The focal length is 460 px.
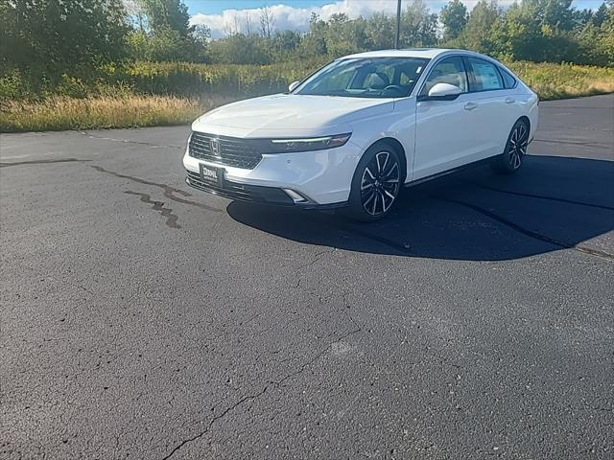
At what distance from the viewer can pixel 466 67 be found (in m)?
5.73

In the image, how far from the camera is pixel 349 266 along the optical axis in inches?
147

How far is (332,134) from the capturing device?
13.2 feet

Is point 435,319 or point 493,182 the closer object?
point 435,319

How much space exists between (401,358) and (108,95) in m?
16.8

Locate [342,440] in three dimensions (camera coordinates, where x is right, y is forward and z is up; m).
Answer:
(0.15, 2.00, -0.92)

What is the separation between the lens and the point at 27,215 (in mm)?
4953

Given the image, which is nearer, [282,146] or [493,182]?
[282,146]

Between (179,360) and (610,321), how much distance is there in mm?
2695

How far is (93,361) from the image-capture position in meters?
2.52

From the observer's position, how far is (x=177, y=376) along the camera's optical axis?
2.41 meters

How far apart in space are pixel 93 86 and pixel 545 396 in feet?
66.8

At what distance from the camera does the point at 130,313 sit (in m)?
3.01

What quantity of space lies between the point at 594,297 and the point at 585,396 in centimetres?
126

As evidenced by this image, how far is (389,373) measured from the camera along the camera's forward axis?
96.1 inches

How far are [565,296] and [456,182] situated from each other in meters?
3.48

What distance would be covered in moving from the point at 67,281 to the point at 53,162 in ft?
16.7

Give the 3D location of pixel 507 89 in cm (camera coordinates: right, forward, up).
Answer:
(283, 646, 198)

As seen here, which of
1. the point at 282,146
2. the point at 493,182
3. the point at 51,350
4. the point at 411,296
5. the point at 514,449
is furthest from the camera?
the point at 493,182

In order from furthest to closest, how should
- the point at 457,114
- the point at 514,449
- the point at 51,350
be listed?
the point at 457,114 > the point at 51,350 > the point at 514,449

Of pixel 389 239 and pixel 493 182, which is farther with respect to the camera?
pixel 493 182

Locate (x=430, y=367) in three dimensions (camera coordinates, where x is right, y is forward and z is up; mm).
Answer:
(667, 2486, -745)

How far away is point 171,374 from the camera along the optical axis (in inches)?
95.6
